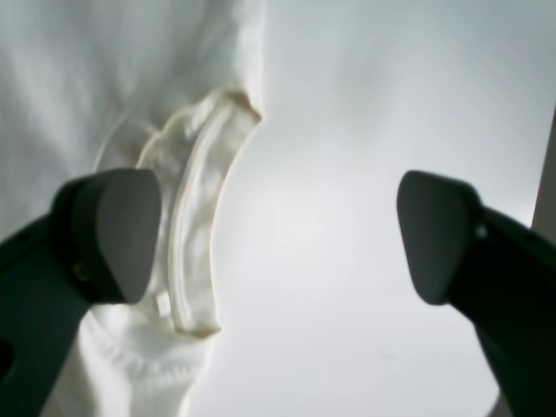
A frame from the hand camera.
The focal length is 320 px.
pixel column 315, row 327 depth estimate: 29.7 centimeters.
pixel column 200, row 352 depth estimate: 24.9 centimeters.
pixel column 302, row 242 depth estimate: 28.1 centimeters.
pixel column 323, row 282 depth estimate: 29.4 centimeters.
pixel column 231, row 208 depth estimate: 25.1 centimeters.
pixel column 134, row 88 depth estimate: 20.8 centimeters.
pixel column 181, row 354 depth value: 24.3 centimeters.
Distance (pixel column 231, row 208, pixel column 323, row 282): 11.3 centimeters.
